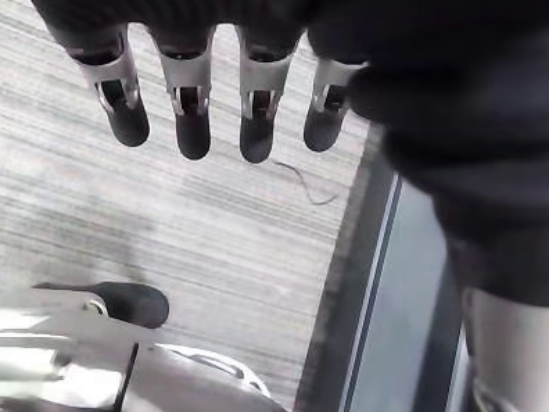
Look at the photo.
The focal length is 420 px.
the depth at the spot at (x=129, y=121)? Roughly 16.3 centimeters.
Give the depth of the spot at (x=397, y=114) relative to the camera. The spot at (x=397, y=114) sits about 6.8 centimeters away.
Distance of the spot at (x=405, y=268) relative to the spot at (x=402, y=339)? They're about 9.4 centimeters apart.
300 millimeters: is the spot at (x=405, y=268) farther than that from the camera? yep
